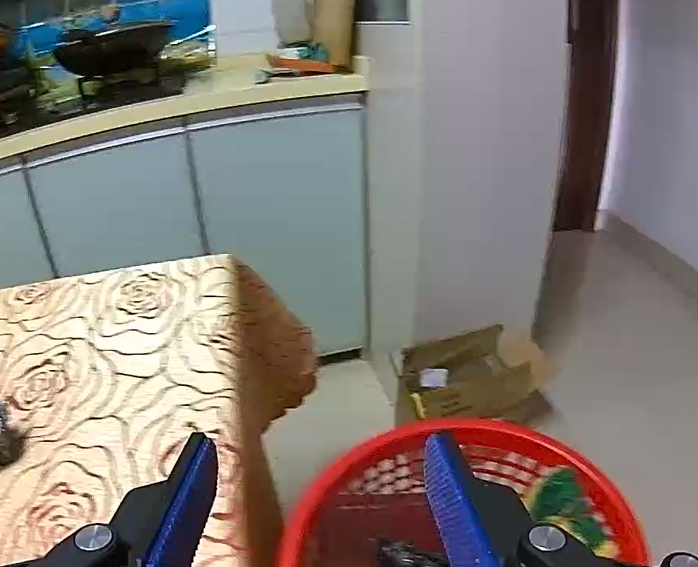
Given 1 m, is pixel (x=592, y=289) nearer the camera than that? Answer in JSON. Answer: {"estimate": false}
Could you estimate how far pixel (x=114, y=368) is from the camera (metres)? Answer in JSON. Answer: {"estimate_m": 0.352}
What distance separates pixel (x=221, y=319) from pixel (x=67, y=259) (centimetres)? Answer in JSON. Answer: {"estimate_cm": 77.8}
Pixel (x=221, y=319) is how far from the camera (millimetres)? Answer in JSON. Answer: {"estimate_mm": 407}
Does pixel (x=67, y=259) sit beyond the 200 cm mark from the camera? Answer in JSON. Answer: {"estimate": false}
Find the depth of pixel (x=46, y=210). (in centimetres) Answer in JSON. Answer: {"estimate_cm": 91.2}
